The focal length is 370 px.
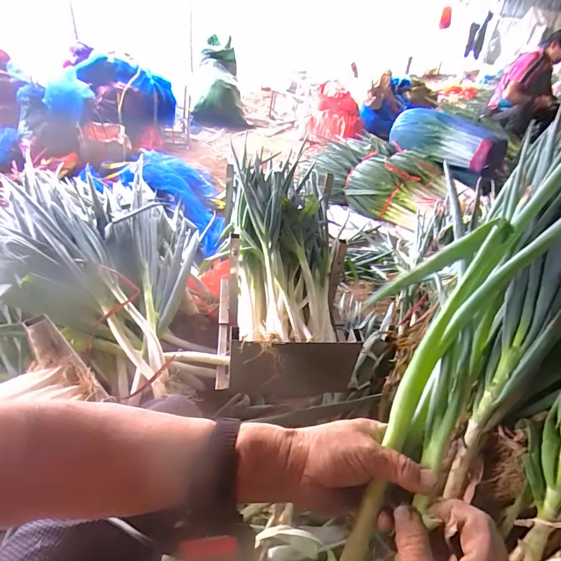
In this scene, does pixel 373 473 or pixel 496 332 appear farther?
pixel 496 332

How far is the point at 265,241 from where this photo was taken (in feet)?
3.130

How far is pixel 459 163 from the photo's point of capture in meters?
2.034

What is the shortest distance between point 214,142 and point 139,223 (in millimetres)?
1692

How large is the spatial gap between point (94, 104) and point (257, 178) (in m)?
1.461

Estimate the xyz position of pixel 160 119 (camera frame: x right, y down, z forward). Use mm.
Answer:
(-710, -949, 2193)

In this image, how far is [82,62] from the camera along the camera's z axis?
229.2cm

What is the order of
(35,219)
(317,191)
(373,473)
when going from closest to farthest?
(373,473), (35,219), (317,191)

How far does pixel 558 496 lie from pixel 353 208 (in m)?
1.516

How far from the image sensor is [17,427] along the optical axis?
10.16 inches

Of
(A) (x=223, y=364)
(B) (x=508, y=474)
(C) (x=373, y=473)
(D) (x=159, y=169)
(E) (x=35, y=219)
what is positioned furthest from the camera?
(D) (x=159, y=169)

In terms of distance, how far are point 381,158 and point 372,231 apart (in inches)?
16.19

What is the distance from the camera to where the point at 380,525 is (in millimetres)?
284

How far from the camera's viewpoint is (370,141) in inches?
82.85

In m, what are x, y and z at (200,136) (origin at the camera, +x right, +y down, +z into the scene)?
(-0.590, -1.058, 2.732)

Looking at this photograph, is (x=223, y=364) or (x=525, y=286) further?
(x=223, y=364)

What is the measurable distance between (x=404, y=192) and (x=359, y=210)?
0.856ft

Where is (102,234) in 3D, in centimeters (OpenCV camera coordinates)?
(-51.2, -13.1, 106.7)

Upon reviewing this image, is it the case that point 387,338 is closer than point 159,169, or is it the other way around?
point 387,338

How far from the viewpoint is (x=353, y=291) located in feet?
4.802

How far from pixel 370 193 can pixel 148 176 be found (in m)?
1.090

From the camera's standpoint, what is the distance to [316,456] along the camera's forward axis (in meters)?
0.287

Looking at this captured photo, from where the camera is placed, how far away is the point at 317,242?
102.9 cm
